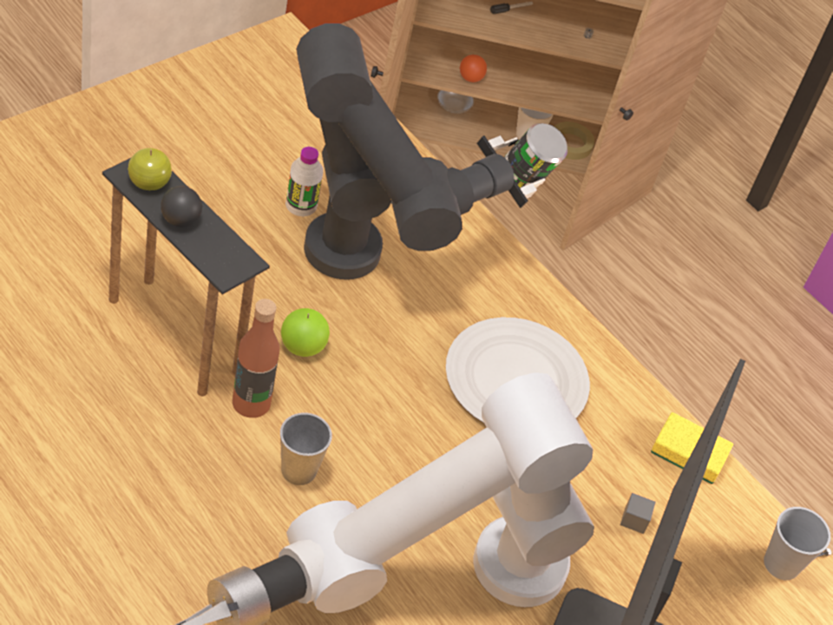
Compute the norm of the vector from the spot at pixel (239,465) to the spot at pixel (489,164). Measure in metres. 0.61 metres
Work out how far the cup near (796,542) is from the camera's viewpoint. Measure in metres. 2.46 metres
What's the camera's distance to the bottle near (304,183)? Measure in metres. 2.69 metres
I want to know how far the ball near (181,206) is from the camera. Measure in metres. 2.28 metres
